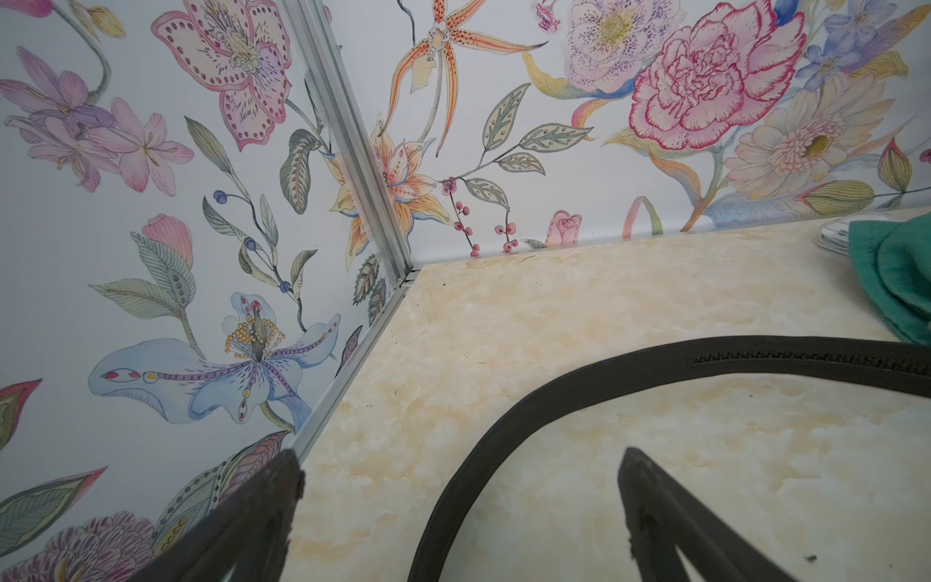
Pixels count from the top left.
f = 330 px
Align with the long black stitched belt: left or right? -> right
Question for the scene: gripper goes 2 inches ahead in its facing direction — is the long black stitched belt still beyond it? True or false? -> true
